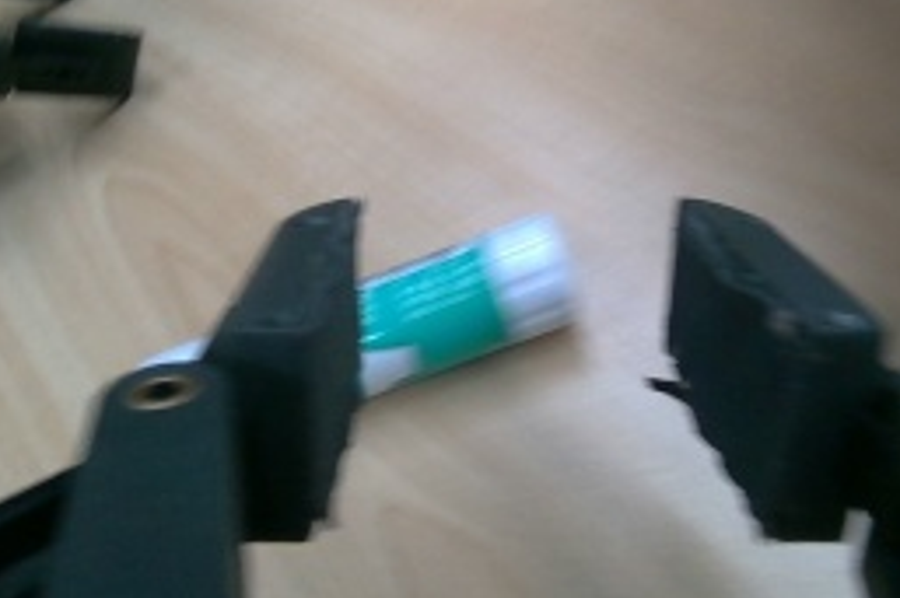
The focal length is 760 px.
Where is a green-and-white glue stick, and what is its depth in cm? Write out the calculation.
Location: (474, 299)
Endpoints: (440, 253), (478, 355)
Apparent span = sqrt((478 - 440)^2 + (355 - 253)^2) = 109 px
Real span: about 2.3 cm
Distance = focal length * real span / apparent span = 760 * 2.3 / 109 = 16.0 cm
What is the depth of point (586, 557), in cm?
14.4
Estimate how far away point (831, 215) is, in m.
0.171
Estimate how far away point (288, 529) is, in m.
0.076
